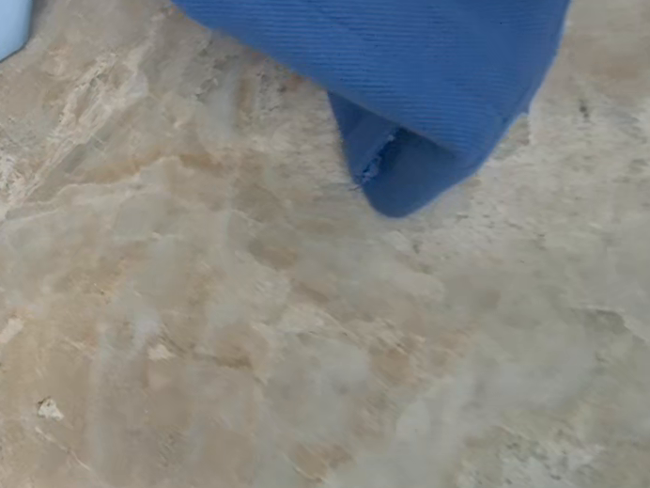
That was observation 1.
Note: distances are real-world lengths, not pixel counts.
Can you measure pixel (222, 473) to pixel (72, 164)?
0.114m
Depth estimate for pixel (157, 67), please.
0.238m
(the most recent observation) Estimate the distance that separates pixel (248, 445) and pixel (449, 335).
0.074m
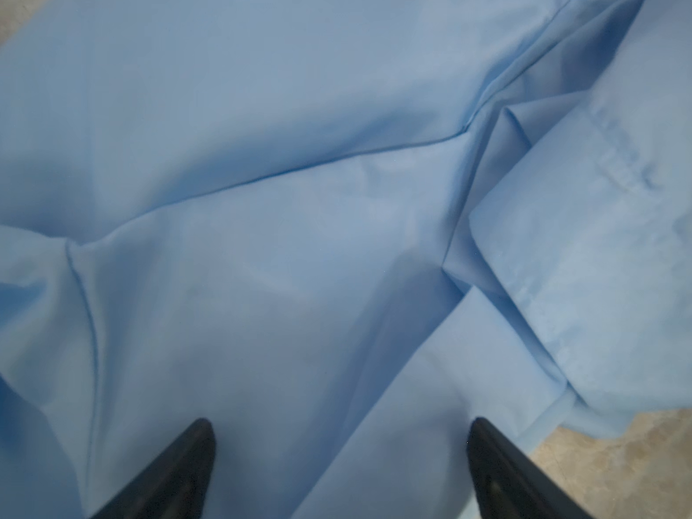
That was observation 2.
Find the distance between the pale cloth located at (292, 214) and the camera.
0.115m
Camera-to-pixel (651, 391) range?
0.095m
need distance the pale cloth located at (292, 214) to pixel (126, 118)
0.074m
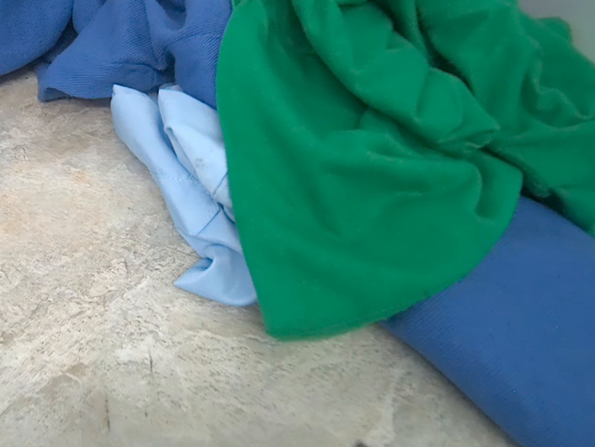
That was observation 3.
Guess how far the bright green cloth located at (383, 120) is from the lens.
0.227m
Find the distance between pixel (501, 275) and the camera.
0.226m
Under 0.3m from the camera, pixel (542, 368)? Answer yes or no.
Yes
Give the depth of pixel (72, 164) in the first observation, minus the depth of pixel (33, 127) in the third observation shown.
-0.037m
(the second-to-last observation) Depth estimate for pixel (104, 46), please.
0.122m
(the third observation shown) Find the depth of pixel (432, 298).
0.216m
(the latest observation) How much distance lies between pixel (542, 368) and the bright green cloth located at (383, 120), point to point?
0.106m
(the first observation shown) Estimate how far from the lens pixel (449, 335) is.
0.240m
